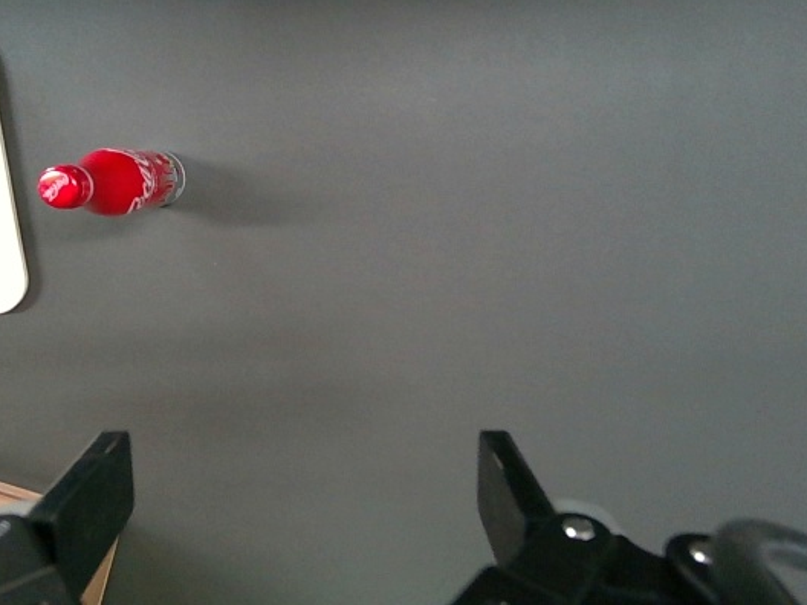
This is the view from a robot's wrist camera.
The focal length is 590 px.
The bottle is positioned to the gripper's left.
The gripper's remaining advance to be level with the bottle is 273mm.
